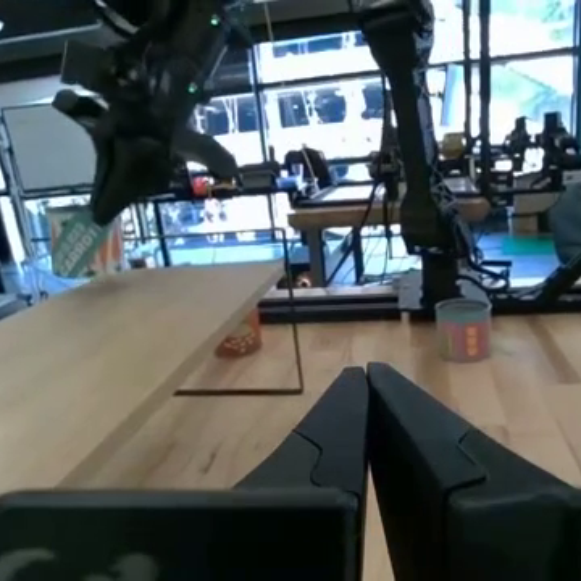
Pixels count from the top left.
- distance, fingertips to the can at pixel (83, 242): 404mm
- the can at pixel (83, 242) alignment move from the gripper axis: left 211mm, then down 55mm
